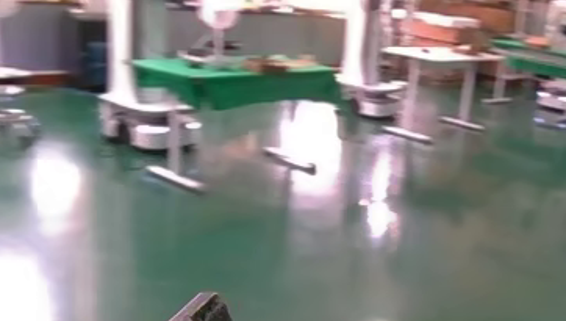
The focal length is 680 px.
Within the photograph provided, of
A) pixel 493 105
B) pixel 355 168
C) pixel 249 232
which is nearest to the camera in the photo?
pixel 249 232

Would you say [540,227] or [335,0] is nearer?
[540,227]

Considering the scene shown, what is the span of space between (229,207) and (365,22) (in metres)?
3.015

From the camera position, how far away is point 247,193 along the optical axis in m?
4.080

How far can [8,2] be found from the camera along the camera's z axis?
5766mm

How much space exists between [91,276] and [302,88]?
182.3 centimetres

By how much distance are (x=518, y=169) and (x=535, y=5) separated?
4.000 m

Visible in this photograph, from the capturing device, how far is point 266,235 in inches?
136.48

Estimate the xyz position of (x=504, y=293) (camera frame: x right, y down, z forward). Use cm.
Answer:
(100.5, 60.1, 296.0)

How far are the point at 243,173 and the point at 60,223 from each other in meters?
1.283

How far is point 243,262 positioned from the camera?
314.8 cm

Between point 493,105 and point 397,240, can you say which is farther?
point 493,105

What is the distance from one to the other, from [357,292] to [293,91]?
1618mm

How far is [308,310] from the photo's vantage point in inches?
107.76

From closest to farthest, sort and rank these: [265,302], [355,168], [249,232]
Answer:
1. [265,302]
2. [249,232]
3. [355,168]

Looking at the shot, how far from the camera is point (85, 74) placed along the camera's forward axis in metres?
6.295

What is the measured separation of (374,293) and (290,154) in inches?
81.61

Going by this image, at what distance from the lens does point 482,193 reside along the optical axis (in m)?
4.373

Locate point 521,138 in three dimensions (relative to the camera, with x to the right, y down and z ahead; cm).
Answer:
(216.7, -21.3, 601.9)

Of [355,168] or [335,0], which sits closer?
[355,168]

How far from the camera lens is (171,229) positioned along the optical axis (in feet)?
11.405

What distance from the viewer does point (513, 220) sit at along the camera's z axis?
391.7 centimetres

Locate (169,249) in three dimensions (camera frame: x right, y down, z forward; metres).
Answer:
(-0.503, 0.413, 3.223)
